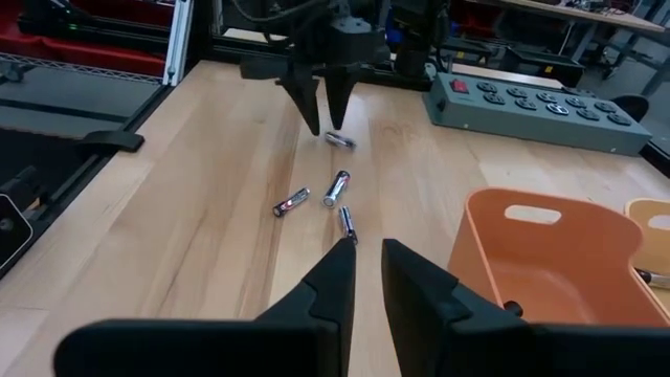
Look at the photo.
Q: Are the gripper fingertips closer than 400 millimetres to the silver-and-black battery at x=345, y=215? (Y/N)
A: Y.
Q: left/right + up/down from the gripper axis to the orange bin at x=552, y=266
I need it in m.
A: Right: 0.175 metres, down: 0.108 metres.
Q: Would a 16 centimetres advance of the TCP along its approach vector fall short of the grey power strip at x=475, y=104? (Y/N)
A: Y.
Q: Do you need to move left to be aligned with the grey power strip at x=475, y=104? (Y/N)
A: N.
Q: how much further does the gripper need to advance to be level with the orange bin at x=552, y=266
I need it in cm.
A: ~15.3 centimetres.
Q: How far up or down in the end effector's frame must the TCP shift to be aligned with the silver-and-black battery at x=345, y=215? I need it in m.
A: Down: 0.079 metres.
